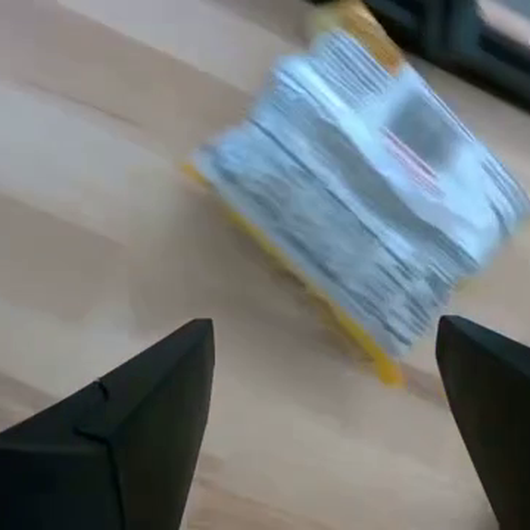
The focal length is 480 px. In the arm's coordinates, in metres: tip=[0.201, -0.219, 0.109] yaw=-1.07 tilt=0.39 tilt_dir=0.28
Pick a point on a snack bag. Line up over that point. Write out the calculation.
Snack bag: at (354, 175)
Going straight down, the gripper lands at: (290, 305)
Error right in the image: about 0.020 m
Error up in the image: about 0.053 m
Image right, in the arm's axes = (cos(yaw), sin(yaw)) = (cos(-1.07), sin(-1.07)) = (0.480, -0.877)
Image up, in the arm's axes = (-sin(yaw), cos(yaw)) = (0.877, 0.480)
Move = error right * image right + error up * image up = 0.020 * (0.480, -0.877) + 0.053 * (0.877, 0.480) = (0.056, 0.008) m
Target = tip + move = (0.201, -0.219) + (0.056, 0.008) = (0.257, -0.211) m
Distance to move = sqrt(0.056^2 + 0.008^2) = 0.057 m
Lined up already (within 0.02 m)? 0.057 >= 0.02, so no
